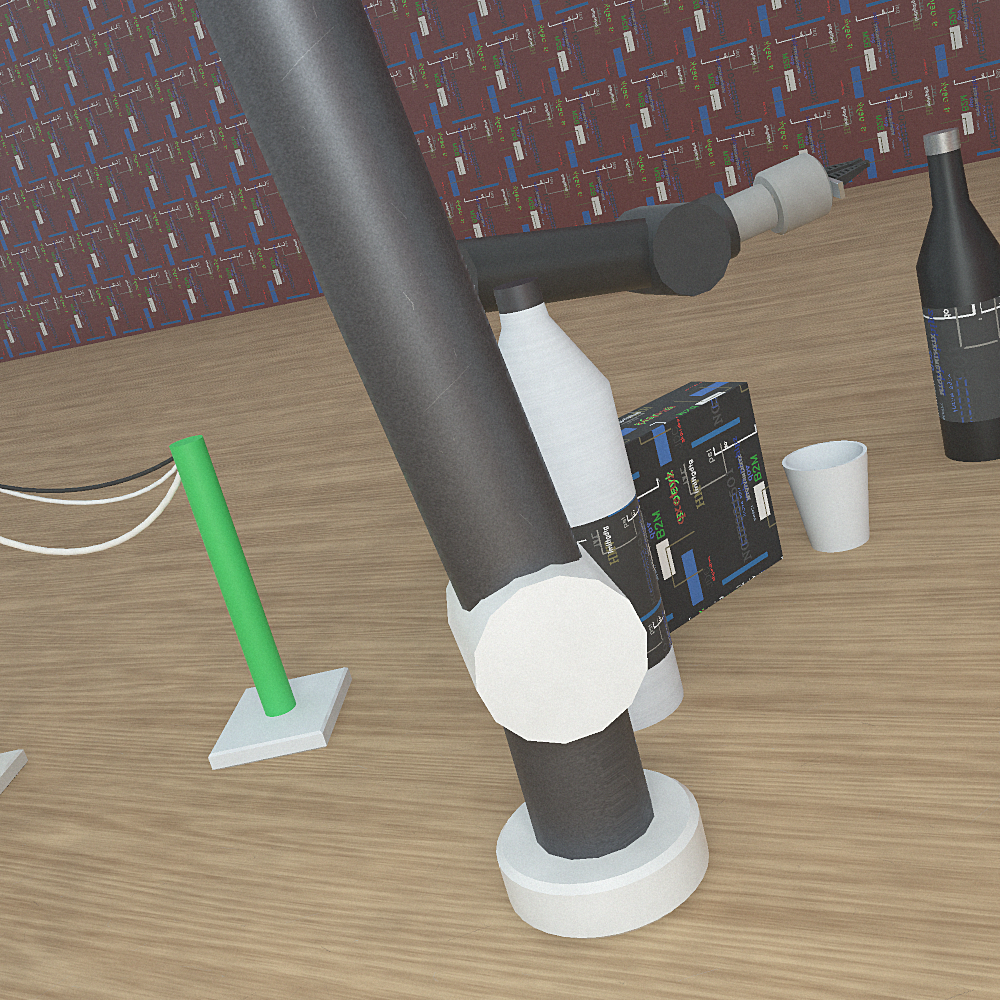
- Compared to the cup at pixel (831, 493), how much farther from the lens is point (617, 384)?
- About 0.805 meters
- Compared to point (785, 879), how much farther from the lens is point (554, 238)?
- About 0.554 meters
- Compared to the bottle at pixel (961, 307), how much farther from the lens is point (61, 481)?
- About 1.143 meters
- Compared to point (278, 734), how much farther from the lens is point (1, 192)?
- About 3.784 meters
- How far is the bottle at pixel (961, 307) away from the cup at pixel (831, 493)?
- About 0.236 meters
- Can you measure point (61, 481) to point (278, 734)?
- About 1.459 meters
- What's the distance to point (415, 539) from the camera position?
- About 1.346 meters
